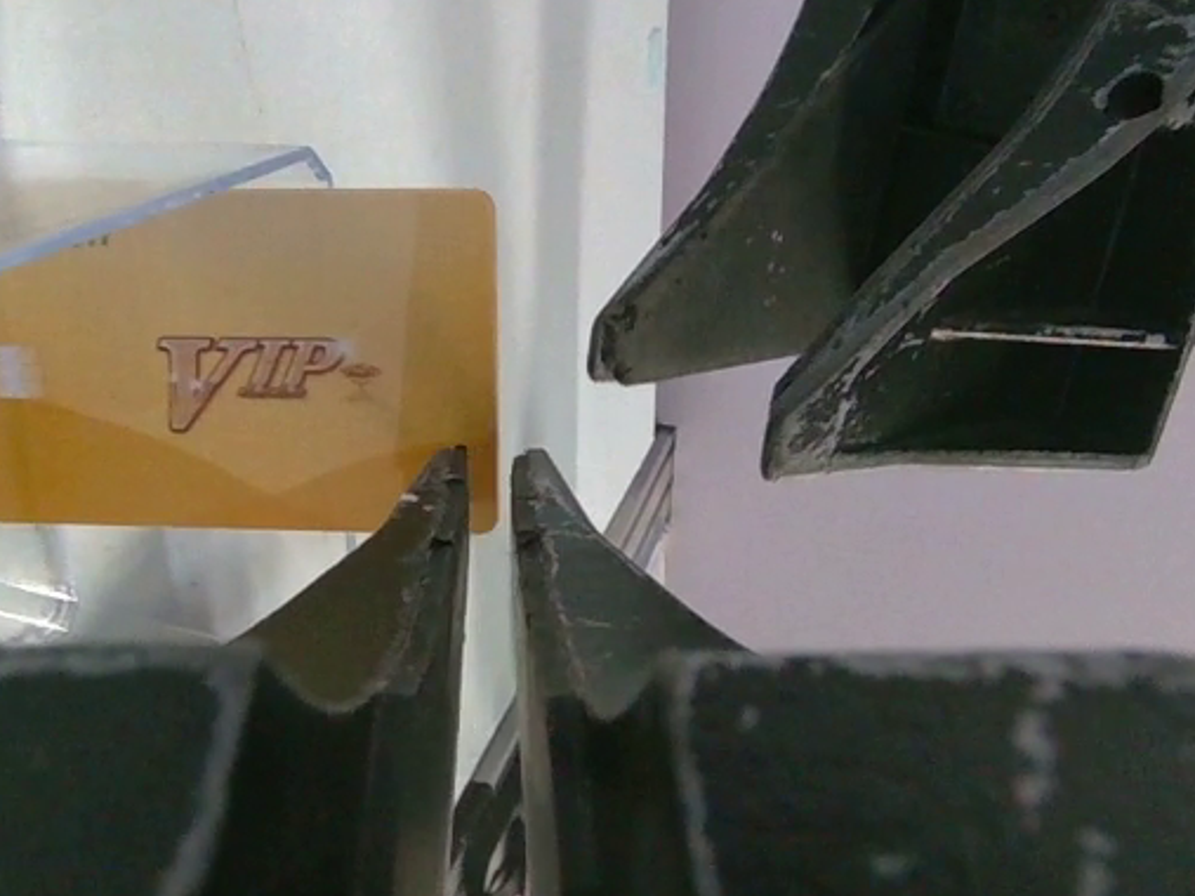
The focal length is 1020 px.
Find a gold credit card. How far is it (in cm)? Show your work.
Position in the image: (218, 371)
Edges: (215, 196), (215, 526)
Apparent size = 526 - 196 = 330 px
Actual size: about 5.1 cm
Distance from the camera = focal length * actual size / apparent size = 1020 * 5.1 / 330 = 15.8 cm
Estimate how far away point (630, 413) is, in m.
0.64
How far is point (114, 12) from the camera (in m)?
0.19
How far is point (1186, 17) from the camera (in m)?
0.16
